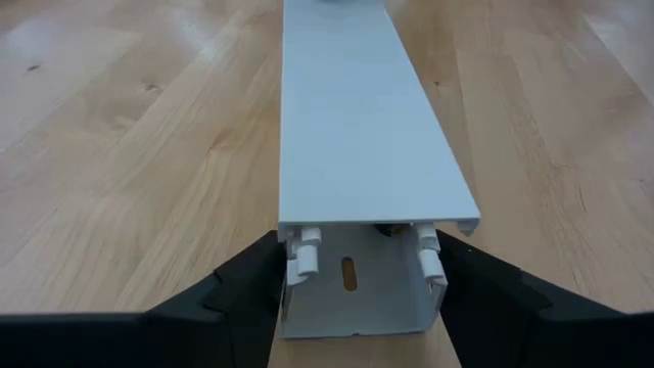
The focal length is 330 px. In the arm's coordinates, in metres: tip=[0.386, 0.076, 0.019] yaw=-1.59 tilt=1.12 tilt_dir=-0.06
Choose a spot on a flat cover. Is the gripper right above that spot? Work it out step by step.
Flat cover: pixel (358, 123)
Going straight down, the gripper lands at: (359, 245)
Offset right in the picture ≈ -0.004 m
Offset up in the picture ≈ 0.023 m
Picture right, in the arm's axes = (cos(yaw), sin(yaw)) = (cos(-1.59), sin(-1.59)) = (-0.019, -1.000)
Picture up, in the arm's axes = (-sin(yaw), cos(yaw)) = (1.000, -0.019)
Move = offset right × picture right + offset up × picture up = -0.004 × (-0.019, -1.000) + 0.023 × (1.000, -0.019) = (0.023, 0.004) m
Goal = tip + move = (0.386, 0.076) + (0.023, 0.004) = (0.409, 0.080) m
Length of the move = √(0.023² + 0.004²) = 0.023 m
Lined up (within 0.02 m)? 0.023 ≥ 0.02, so no
